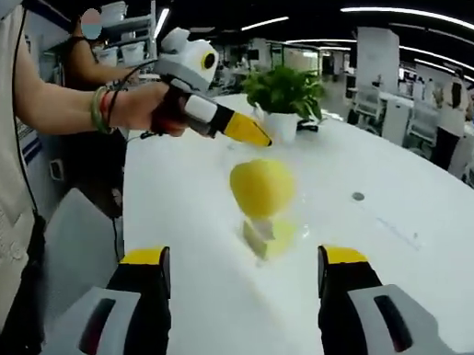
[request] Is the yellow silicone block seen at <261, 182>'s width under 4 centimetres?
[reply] no
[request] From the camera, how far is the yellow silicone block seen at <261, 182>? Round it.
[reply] around 22 centimetres
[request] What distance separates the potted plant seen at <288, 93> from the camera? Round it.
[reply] around 69 centimetres
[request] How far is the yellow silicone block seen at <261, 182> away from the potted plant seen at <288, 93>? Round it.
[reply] around 57 centimetres
